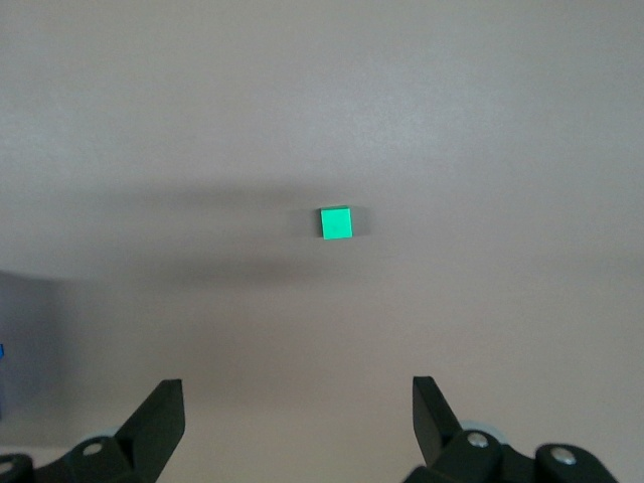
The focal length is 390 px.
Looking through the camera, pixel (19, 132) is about 19.2 inches away.
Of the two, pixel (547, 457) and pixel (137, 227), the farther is pixel (137, 227).
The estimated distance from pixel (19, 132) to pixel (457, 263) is 23.2 inches.
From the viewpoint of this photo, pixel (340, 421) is 22.6 inches away.
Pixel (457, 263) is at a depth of 20.5 inches.
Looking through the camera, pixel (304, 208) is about 19.9 inches away.
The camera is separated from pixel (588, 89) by 18.6 inches.
